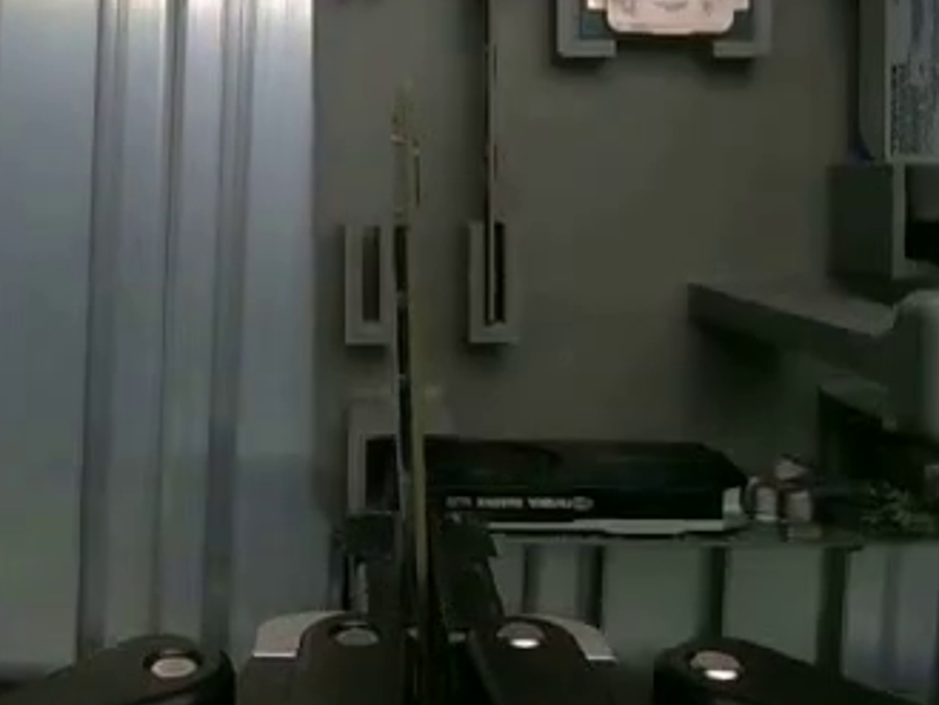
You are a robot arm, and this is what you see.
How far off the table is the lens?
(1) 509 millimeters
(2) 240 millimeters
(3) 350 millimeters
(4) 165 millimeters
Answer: (3)
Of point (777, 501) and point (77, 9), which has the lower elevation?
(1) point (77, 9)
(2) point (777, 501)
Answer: (1)
